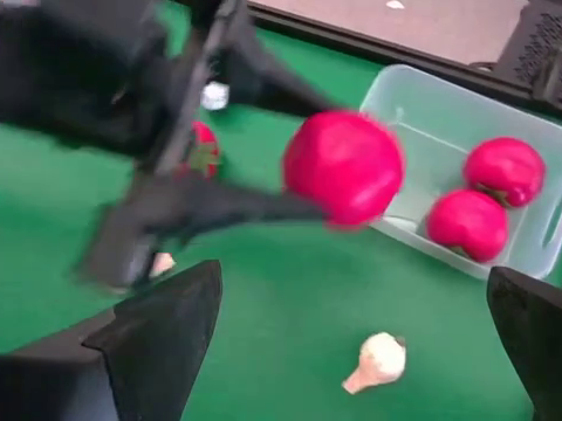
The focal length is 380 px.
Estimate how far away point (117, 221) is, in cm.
15.2
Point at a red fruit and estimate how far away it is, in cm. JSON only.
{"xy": [466, 220], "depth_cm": 32.3}
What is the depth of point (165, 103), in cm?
17.7
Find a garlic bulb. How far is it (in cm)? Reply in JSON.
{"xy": [381, 368], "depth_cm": 31.9}
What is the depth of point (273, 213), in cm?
19.1
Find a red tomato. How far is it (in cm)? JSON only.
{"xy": [343, 163], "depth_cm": 19.2}
